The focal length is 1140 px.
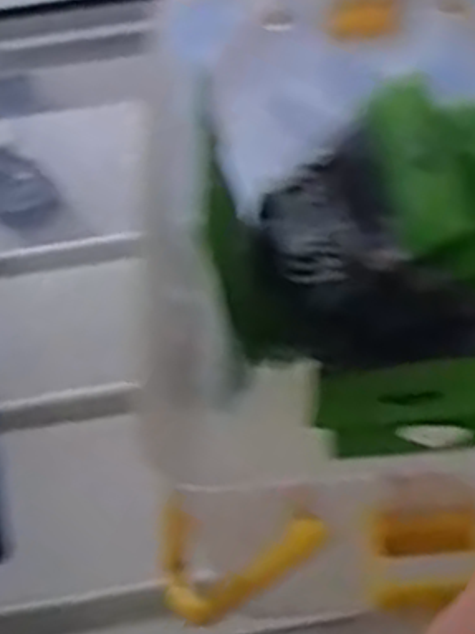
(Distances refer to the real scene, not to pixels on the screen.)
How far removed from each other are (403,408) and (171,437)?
0.357 feet

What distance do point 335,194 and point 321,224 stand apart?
0.016 metres

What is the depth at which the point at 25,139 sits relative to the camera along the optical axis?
181.7 centimetres

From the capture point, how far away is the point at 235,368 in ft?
1.812

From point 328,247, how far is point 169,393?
0.341ft

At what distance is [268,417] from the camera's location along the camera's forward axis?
56.3 centimetres

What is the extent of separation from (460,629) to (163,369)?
245 mm

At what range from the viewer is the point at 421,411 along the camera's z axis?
52.7 cm

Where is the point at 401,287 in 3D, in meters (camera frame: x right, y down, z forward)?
(0.076, -0.014, 0.525)

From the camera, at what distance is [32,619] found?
2.251 ft

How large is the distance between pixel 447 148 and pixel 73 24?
1.143 feet

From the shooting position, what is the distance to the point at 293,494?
0.382 meters

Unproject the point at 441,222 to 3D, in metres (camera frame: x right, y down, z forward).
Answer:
(0.090, -0.042, 0.498)

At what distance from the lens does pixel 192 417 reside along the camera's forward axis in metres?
0.535

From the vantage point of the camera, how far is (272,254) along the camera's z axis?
0.556 meters

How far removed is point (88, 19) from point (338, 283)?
34.0cm

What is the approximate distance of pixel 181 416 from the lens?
531mm

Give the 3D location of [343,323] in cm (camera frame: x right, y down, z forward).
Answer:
(5.1, 0.3, 54.5)
